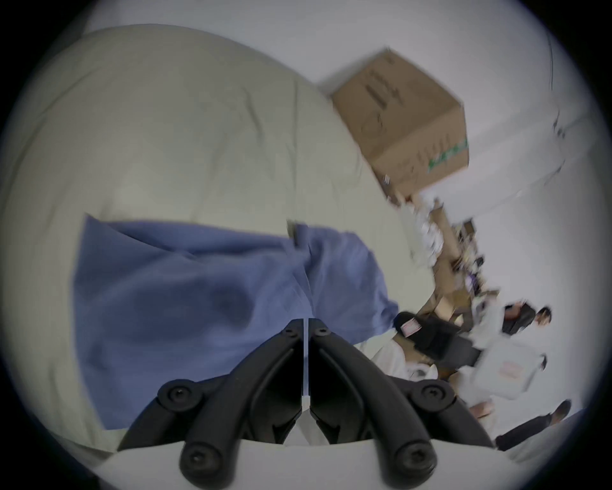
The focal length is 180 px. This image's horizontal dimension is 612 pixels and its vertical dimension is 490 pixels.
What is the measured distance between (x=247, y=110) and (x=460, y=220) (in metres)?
2.837

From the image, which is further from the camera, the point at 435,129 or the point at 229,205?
the point at 435,129

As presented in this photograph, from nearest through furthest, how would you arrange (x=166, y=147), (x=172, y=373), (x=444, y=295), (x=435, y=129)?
(x=172, y=373) < (x=166, y=147) < (x=435, y=129) < (x=444, y=295)

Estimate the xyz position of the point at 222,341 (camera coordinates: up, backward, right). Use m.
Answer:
(-0.081, -0.130, -0.070)

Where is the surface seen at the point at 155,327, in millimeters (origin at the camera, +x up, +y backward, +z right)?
(-64, -100, -118)

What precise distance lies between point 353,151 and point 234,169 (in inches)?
21.41

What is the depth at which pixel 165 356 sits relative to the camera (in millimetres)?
97

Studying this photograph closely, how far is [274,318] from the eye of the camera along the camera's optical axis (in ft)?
0.561

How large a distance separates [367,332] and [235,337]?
201mm

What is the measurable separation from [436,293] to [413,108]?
1.197 meters

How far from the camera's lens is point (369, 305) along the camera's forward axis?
25.9 centimetres

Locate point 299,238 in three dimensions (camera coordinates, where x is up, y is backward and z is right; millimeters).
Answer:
(10, -238, -8)

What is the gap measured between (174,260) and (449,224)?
6.146 feet

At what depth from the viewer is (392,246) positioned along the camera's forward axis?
20.45 inches

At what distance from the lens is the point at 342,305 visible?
24.5cm

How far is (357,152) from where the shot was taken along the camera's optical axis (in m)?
0.647

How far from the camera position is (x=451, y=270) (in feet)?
3.968

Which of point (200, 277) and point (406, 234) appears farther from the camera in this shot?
point (406, 234)

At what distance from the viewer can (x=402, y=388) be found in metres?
0.049

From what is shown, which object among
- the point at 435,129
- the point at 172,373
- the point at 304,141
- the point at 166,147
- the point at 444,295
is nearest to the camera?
the point at 172,373

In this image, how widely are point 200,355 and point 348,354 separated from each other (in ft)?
0.405

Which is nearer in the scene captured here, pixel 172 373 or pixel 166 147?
pixel 172 373

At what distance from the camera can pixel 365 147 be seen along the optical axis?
27.00 inches
